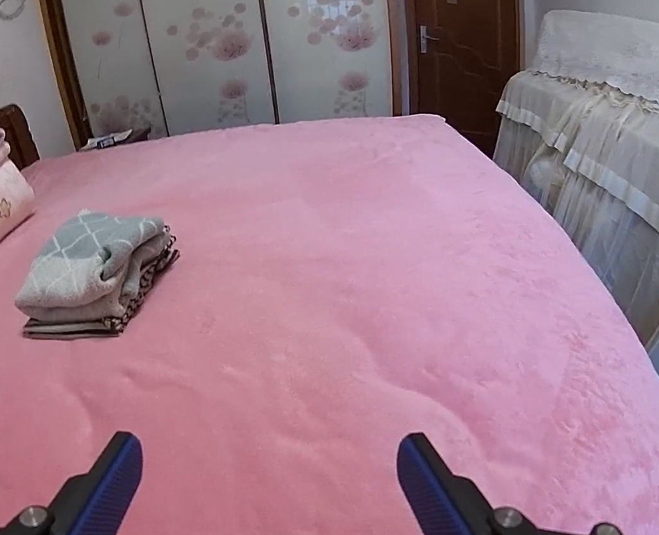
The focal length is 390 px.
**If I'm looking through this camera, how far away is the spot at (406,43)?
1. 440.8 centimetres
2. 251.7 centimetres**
2

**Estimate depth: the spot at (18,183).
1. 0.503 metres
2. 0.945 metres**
2

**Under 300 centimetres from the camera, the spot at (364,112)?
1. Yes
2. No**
1

